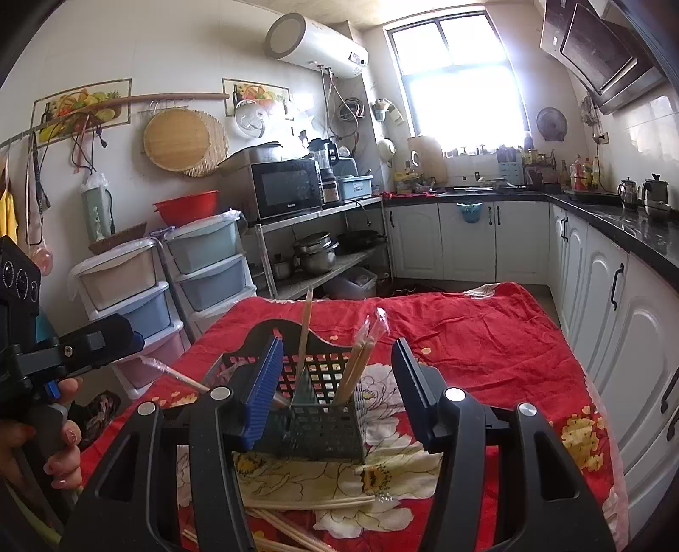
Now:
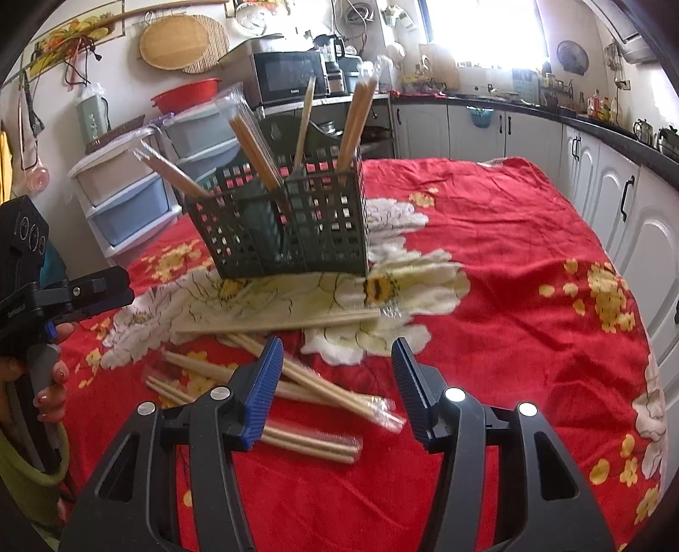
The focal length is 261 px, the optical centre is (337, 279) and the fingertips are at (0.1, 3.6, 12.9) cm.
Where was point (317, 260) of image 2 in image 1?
[321, 450]
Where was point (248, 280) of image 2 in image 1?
[261, 459]
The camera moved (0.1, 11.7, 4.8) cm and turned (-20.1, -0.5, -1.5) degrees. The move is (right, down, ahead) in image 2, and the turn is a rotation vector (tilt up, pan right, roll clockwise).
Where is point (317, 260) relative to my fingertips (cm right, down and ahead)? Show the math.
In image 1: (321, 450)
Lens distortion: too large to triangulate
Estimated depth ≈ 25.4 cm
Right of the camera = (x − centre x) × depth ÷ focal length = (317 − 337) × 25.4 ÷ 261 = -1.9 cm
Down from the camera = (y − centre y) × depth ÷ focal length = (260 − 279) × 25.4 ÷ 261 = -1.8 cm
From the fingertips = (right, down, depth) − fingertips = (-1.9, -1.8, 25.4) − (0.1, 3.6, 12.9) = (-2.0, -5.4, 12.5) cm
If I closed now, would that point be between the fingertips? no
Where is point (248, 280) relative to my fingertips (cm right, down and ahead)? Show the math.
In image 1: (261, 459)
Lens distortion: too large to triangulate
Estimated depth ≈ 26.5 cm
Right of the camera ≈ -9.4 cm
Down from the camera ≈ 0.1 cm
From the fingertips = (right, down, depth) − fingertips = (-9.4, 0.1, 26.5) − (0.1, 3.6, 12.9) = (-9.5, -3.5, 13.6) cm
If I closed now, would that point be between the fingertips? no
